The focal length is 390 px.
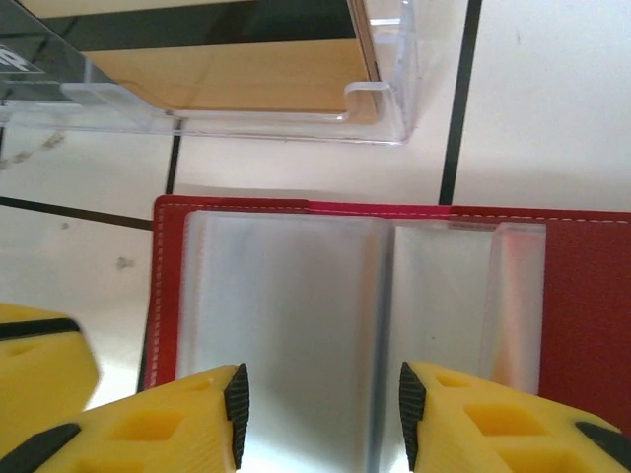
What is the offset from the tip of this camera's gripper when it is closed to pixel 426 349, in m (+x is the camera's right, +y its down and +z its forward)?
(0.028, -0.005, 0.013)

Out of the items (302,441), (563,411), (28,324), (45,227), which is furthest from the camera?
(45,227)

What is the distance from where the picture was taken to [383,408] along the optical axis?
11.0 centimetres

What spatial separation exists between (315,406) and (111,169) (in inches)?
4.76

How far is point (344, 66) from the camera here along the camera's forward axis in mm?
96

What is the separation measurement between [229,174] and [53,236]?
0.089m

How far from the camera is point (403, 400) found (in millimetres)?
89

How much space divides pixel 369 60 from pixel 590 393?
10.2 cm

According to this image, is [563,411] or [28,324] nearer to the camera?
[563,411]

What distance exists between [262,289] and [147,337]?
0.059m

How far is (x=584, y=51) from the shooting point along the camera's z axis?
105 millimetres

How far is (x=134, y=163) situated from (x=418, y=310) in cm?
12.1

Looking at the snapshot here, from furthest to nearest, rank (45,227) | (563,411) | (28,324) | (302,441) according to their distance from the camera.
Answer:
(45,227), (302,441), (28,324), (563,411)

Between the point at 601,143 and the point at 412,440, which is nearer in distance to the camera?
the point at 412,440

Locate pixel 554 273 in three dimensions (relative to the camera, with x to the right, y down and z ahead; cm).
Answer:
(6.4, 0.9, 10.4)

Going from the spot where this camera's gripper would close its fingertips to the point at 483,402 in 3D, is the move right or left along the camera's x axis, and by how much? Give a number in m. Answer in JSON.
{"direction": "right", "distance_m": 0.028}

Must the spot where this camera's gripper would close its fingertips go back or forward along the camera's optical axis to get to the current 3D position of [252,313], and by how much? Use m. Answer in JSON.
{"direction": "forward", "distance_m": 0.029}

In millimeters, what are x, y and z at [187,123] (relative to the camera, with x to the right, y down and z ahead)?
(-48, -44, 146)

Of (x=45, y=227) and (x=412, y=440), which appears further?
(x=45, y=227)

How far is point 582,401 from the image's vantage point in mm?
100

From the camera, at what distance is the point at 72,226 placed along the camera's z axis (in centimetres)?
16.3

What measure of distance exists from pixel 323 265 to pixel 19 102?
0.532 ft

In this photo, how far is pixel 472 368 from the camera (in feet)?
0.338

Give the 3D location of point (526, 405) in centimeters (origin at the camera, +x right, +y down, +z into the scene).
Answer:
(3.7, 2.9, 6.7)

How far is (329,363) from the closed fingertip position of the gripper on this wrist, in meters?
0.020

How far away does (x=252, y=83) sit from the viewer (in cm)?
11.1

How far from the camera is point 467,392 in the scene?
0.073 m
